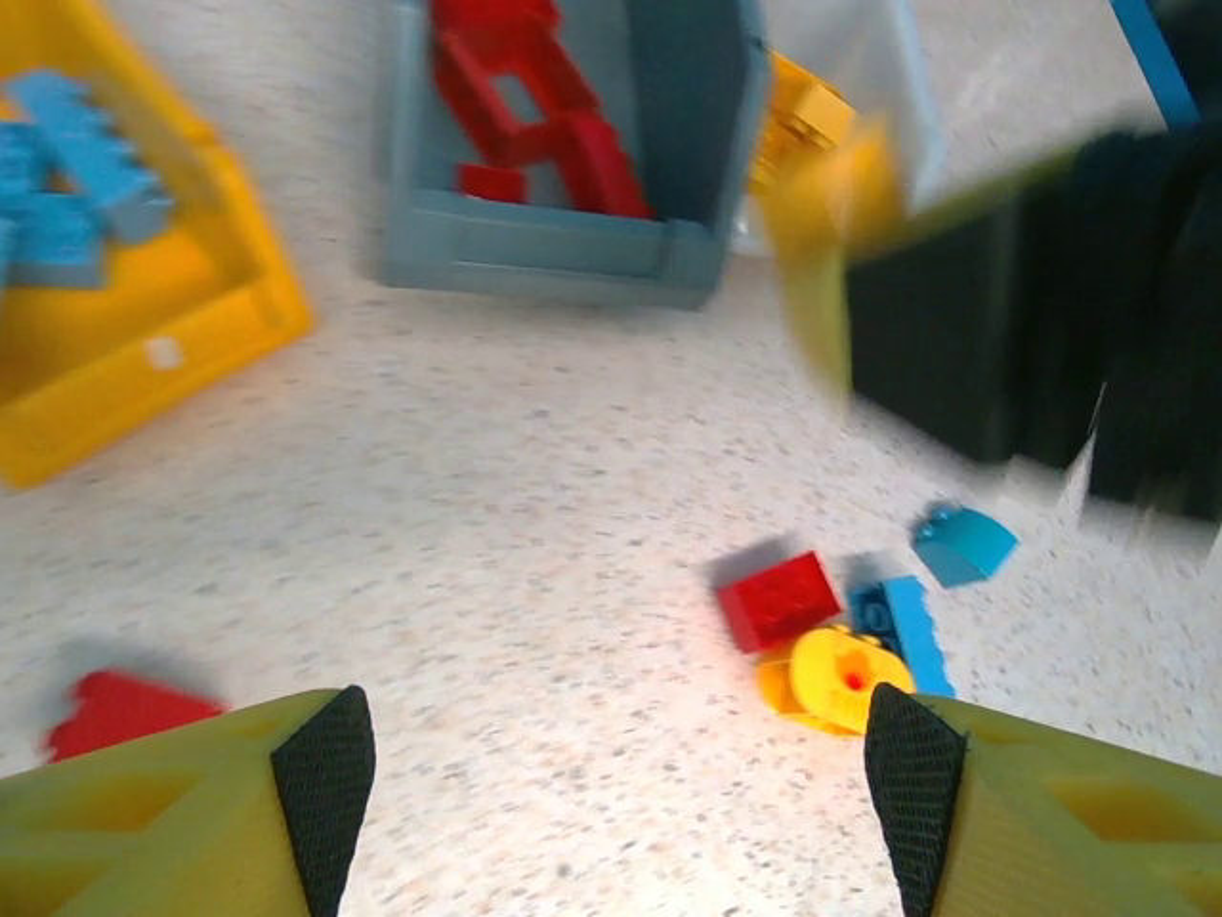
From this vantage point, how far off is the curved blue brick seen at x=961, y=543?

37.2 cm

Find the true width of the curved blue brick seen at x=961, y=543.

4.6 cm

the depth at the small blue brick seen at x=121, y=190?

28.5 cm

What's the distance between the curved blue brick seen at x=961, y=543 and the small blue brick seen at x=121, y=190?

40.4 cm

